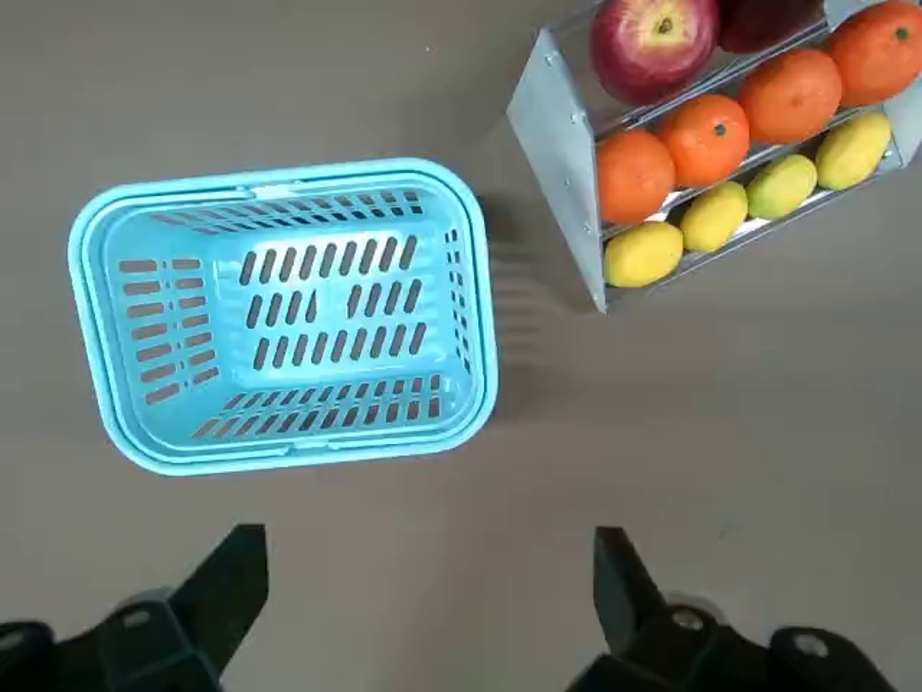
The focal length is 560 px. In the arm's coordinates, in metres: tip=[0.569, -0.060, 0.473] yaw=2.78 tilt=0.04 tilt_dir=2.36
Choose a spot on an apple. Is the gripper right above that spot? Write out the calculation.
Apple: pixel (649, 43)
Where the gripper would land: (446, 338)
Offset right in the image ≈ 0.128 m
Offset up in the image ≈ 0.212 m
Image right, in the arm's axes = (cos(yaw), sin(yaw)) = (cos(2.78), sin(2.78)) = (-0.935, 0.354)
Image up, in the arm's axes = (-sin(yaw), cos(yaw)) = (-0.354, -0.935)
Move = offset right × image right + offset up × image up = 0.128 × (-0.935, 0.354) + 0.212 × (-0.354, -0.935) = (-0.195, -0.153) m
New position = tip + move = (0.569, -0.060) + (-0.195, -0.153) = (0.374, -0.213) m
Distance to move = √((-0.195)² + (-0.153)²) = 0.248 m
Lined up (within 0.02 m)? 0.248 ≥ 0.02, so no
